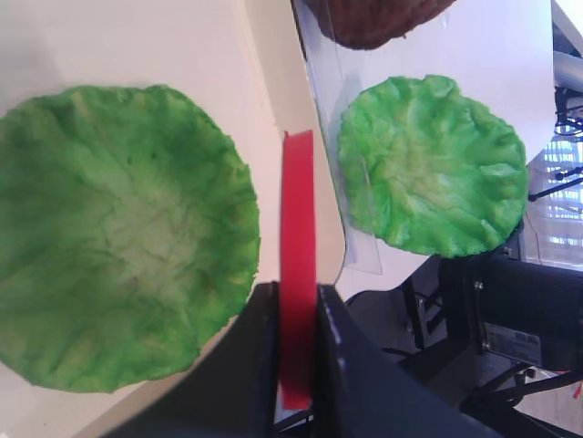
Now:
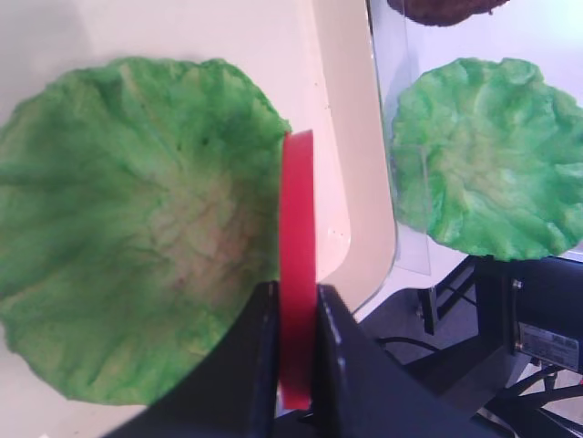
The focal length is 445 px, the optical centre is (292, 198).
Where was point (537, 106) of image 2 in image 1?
[459, 115]
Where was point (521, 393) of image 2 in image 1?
[493, 390]
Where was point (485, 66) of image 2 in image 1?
[411, 83]
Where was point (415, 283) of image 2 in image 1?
[374, 285]
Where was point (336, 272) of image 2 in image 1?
hidden
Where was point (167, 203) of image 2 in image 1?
[120, 209]
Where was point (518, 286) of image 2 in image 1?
[480, 287]
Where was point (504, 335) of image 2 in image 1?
[471, 336]
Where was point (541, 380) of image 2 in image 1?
[511, 377]
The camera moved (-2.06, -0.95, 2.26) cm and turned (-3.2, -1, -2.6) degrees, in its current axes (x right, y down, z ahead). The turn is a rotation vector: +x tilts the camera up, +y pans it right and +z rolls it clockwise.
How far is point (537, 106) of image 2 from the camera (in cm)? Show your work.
In image 1: (459, 115)
Lens distortion: small
With the camera's turn undone = (459, 115) rotated by (3.2, 1, 2.6) degrees = (474, 96)
Parallax in x = 474 - 537 = -63 px
Pixels from centre = 474 - 292 = 182 px
Depth = (focal length * move right - pixels from centre * move ahead) / parallax = (445 * (-2.06) - 182 * 2.26) / (-63) = (-916.7 - 411.32) / (-63) = -1328.02 / (-63) = 21.1 cm
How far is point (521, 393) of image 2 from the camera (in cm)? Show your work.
In image 1: (493, 390)
Lens distortion: small
With the camera's turn undone = (493, 390) rotated by (3.2, 1, 2.6) degrees = (489, 371)
Parallax in x = 489 - 521 = -32 px
Pixels from centre = 489 - 292 = 197 px
Depth = (focal length * move right - pixels from centre * move ahead) / parallax = (445 * (-2.06) - 197 * 2.26) / (-32) = (-916.7 - 445.22) / (-32) = -1361.92 / (-32) = 42.6 cm
